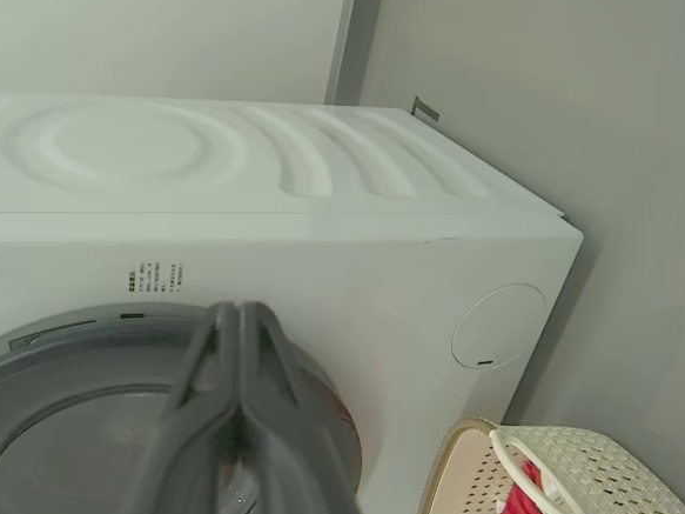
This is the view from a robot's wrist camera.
Weighing pixel (x=5, y=65) against pixel (x=273, y=1) for camera distance, the nearer is pixel (x=5, y=65).
Seen from the camera, pixel (x=147, y=9) lies at a depth of 979 mm.
Measured in 3D, the distance from pixel (x=80, y=24) to pixel (x=147, y=9) is 117 mm.
The direct distance between pixel (x=273, y=1) and pixel (x=5, y=65) works out to 479 mm.
From where the picture was taken, pixel (x=80, y=24) is about 943 mm away.
